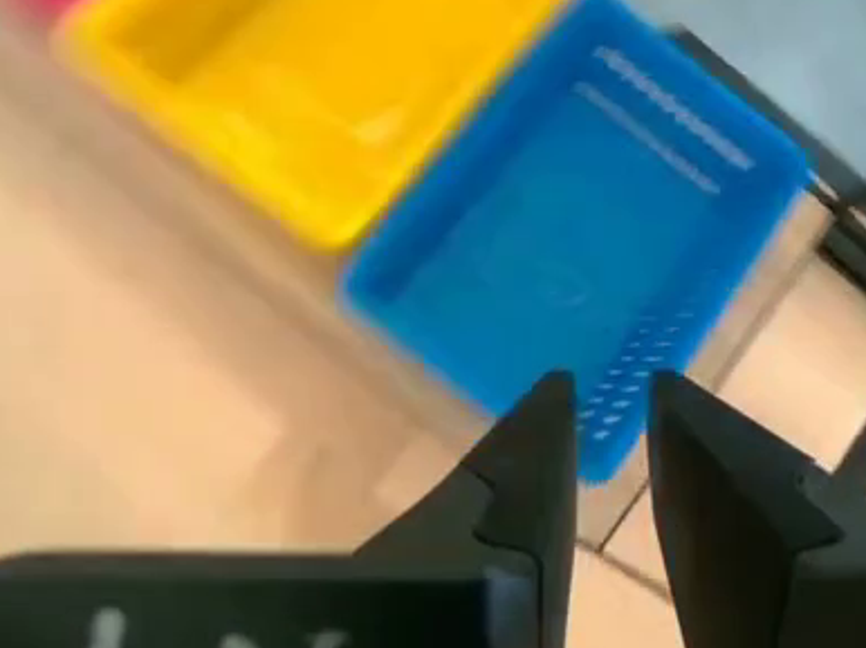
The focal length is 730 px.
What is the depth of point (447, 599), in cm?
3.4
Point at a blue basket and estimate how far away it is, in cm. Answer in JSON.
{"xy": [559, 256], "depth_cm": 31.5}
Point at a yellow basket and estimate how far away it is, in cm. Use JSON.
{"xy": [303, 30], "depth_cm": 30.5}
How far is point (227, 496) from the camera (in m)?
0.32
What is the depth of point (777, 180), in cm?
28.5
